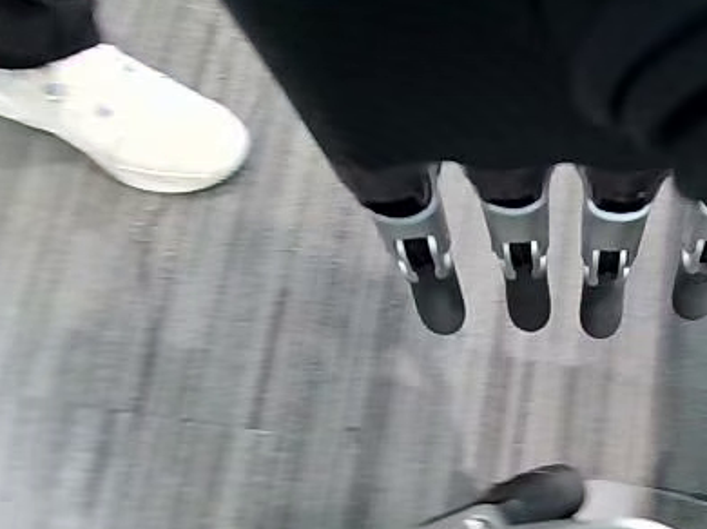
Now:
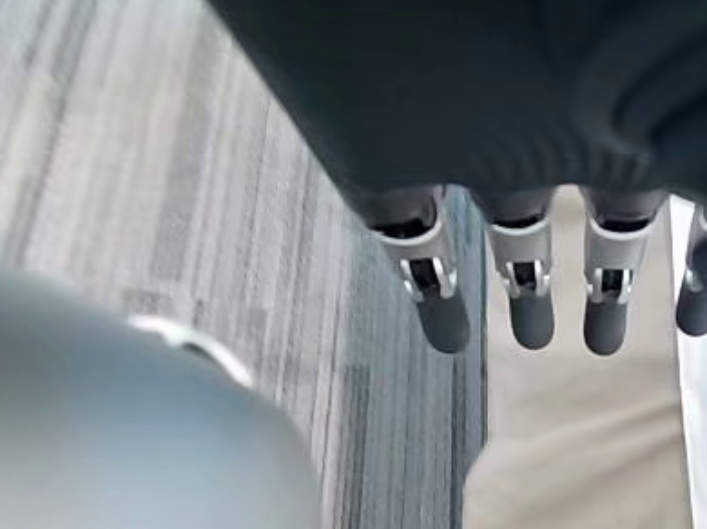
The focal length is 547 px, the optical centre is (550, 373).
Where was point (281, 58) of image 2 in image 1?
on the gripper
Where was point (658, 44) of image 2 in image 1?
on the gripper
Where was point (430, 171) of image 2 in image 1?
on the gripper
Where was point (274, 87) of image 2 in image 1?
on the gripper
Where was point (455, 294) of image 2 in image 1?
on the gripper
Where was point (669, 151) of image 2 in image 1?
on the gripper
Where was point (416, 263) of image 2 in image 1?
on the gripper
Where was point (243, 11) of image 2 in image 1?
on the gripper
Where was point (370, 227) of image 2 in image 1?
on the gripper
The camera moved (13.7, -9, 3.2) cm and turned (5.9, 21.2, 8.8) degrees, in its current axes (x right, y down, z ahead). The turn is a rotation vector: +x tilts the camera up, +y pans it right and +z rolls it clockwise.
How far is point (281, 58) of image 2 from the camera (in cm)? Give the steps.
In image 1: it moves with the camera, so can't triangulate
Depth ≈ 6.7 cm
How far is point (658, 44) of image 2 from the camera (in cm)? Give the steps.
In image 1: it moves with the camera, so can't triangulate
Depth ≈ 5.6 cm
